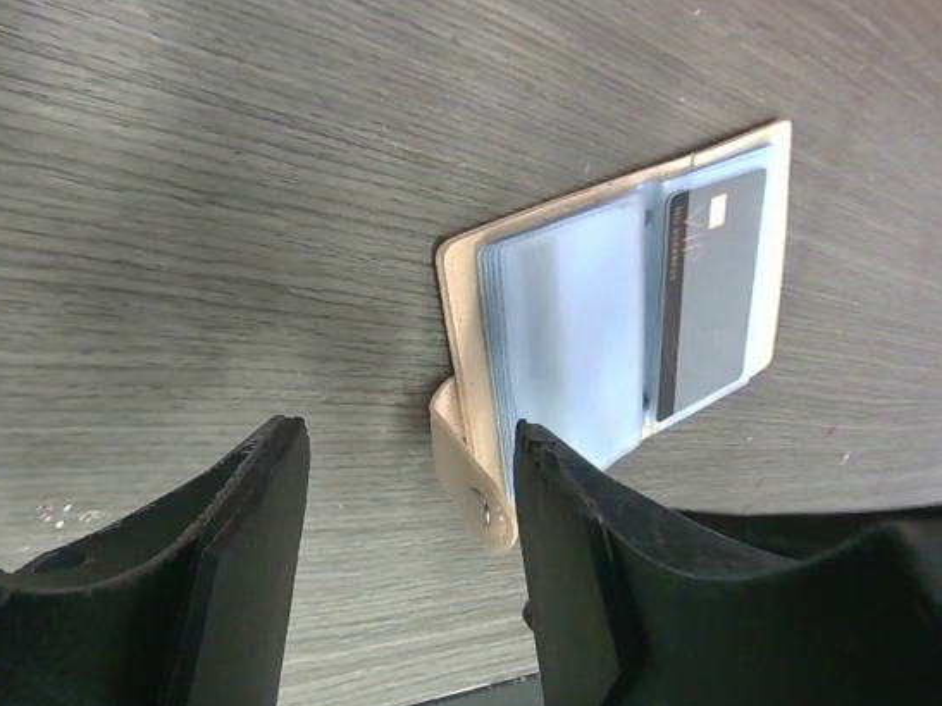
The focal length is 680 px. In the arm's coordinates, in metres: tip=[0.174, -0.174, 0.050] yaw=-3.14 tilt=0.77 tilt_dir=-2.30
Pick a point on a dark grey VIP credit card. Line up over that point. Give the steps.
Dark grey VIP credit card: at (715, 221)
Spot straight below the gripper: (328, 385)
Error right in the picture: about 0.145 m
Error up in the picture: about 0.035 m
Picture right, in the arm's axes = (cos(yaw), sin(yaw)) = (cos(-3.14), sin(-3.14)) = (-1.000, -0.002)
Picture up, in the arm's axes = (-sin(yaw), cos(yaw)) = (0.002, -1.000)
Move = error right * picture right + error up * picture up = 0.145 * (-1.000, -0.002) + 0.035 * (0.002, -1.000) = (-0.145, -0.035) m
Goal = tip + move = (0.174, -0.174) + (-0.145, -0.035) = (0.029, -0.209) m
Distance to move = sqrt((-0.145)^2 + (-0.035)^2) = 0.149 m
Lined up to begin with (within 0.02 m)? 0.149 >= 0.02, so no
